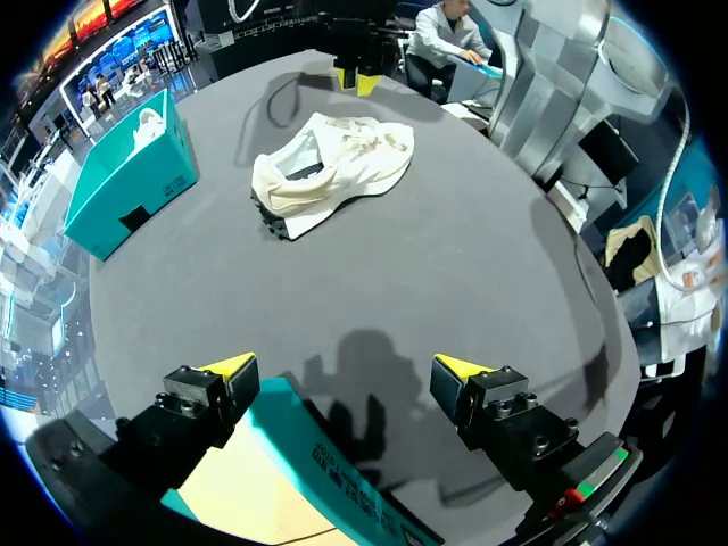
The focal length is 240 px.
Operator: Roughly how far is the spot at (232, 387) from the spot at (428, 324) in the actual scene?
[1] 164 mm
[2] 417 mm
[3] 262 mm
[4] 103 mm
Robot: 3
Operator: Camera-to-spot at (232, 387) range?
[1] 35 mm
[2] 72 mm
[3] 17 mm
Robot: 2
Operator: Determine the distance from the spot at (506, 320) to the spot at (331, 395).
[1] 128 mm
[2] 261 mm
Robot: 2
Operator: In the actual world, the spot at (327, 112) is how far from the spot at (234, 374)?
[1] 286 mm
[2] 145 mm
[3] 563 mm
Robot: 3
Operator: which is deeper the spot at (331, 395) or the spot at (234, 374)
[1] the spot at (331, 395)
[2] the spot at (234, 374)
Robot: 1
